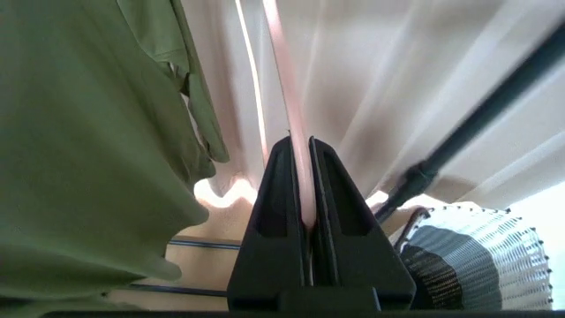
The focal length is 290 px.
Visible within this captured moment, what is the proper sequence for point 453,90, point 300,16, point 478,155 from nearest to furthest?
point 300,16 < point 453,90 < point 478,155

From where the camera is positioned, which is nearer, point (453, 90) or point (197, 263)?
point (453, 90)

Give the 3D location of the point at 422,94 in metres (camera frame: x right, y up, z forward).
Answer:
(0.303, 0.138, 0.615)

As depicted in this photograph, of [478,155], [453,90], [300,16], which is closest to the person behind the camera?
[300,16]

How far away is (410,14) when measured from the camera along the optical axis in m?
0.44

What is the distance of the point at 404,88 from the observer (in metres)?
0.59

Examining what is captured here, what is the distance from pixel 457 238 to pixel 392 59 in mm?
560

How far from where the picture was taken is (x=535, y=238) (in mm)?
657

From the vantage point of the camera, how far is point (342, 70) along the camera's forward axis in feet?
1.78

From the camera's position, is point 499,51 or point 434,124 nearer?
point 499,51

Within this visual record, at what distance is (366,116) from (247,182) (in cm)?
49.6

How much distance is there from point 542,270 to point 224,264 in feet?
2.75

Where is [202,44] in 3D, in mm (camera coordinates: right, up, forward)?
(-134, 196, 490)

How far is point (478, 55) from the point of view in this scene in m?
0.52

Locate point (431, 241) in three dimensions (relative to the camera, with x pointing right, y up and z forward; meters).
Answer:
(0.442, -0.243, 0.842)

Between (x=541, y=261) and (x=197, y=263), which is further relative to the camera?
(x=197, y=263)

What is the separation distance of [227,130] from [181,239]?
47.4 cm

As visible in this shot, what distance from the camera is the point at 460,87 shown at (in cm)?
59.3

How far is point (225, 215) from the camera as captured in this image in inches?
40.39

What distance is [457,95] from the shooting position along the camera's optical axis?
62.0 cm

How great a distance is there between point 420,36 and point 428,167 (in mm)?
284

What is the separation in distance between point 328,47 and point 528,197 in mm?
903

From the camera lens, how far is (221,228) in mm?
1006
